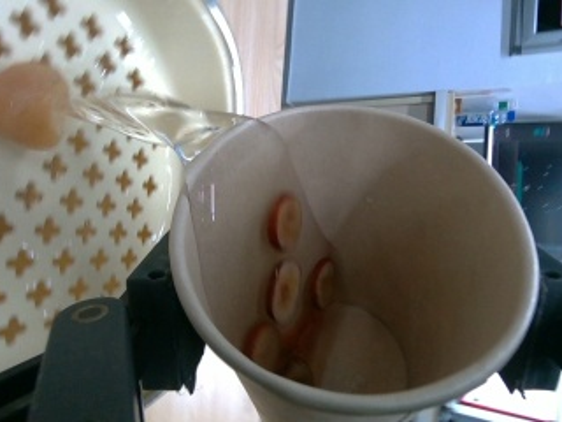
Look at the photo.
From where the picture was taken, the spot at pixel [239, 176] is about 0.09m away.
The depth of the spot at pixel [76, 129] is 0.12m.
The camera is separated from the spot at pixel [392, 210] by 0.11m.
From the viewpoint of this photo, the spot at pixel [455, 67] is 1.34m away.
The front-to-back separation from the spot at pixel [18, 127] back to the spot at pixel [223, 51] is 0.04m.
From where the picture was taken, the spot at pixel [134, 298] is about 0.07m away.
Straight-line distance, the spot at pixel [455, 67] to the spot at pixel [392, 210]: 1.46m.
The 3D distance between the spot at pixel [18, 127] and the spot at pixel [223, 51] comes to 0.07m.
